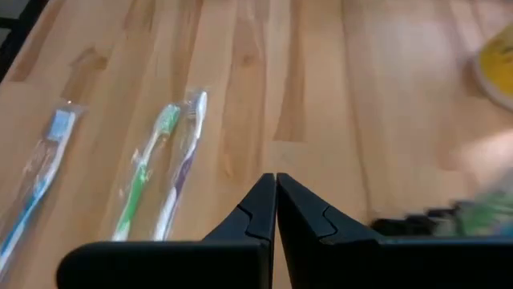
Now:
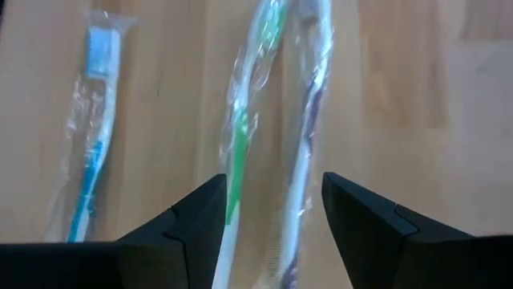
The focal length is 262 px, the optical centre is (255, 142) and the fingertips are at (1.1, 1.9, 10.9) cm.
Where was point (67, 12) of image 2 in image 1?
[43, 97]
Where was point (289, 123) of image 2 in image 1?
[169, 178]
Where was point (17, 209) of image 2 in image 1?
out of view
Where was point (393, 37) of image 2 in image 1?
[237, 134]
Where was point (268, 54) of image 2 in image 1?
[163, 136]
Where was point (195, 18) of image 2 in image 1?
[125, 111]
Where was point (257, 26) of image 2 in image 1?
[160, 119]
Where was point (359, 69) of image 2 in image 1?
[214, 150]
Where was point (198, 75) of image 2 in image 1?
[120, 144]
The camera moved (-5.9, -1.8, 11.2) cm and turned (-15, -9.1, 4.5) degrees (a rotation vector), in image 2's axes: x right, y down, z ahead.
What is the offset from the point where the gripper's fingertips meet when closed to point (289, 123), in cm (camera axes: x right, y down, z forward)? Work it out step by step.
Same point in image 1: (169, 178)
Lens distortion: small
Without the rotation = (169, 178) rotated by (15, 9.1, -4.5) degrees = (214, 114)
Shift in x = 214 - 289 = -75 px
Pixels from centre = 214 - 255 = -41 px
Depth = (focal length * move right - pixels from centre * move ahead) / shift = (262 * (-5.9) - (-41) * 11.2) / (-75) = (-1545.8 - (-459.2)) / (-75) = -1086.6 / (-75) = 14.5 cm
Right of the camera = (x - centre x) * depth / focal length = (289 - 255) * 14.5 / 262 = 1.9 cm
Down from the camera = (y - centre y) * depth / focal length = (123 - 142) * 14.5 / 262 = -1.1 cm
From the fingertips = (right, down, depth) - fingertips = (1.9, -1.1, 14.5) - (1.1, 1.9, 10.9) = (0.8, -3.0, 3.6) cm
If I closed now, would that point be between the fingertips? no
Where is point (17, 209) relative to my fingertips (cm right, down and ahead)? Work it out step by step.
Same point in image 1: out of view, so can't triangulate
Depth ≈ 14.9 cm
Right of the camera ≈ -13.7 cm
Down from the camera ≈ 3.9 cm
From the fingertips = (right, down, depth) - fingertips = (-13.7, 3.9, 14.9) - (1.1, 1.9, 10.9) = (-14.8, 2.0, 4.0) cm
If I closed now, would that point be between the fingertips? no
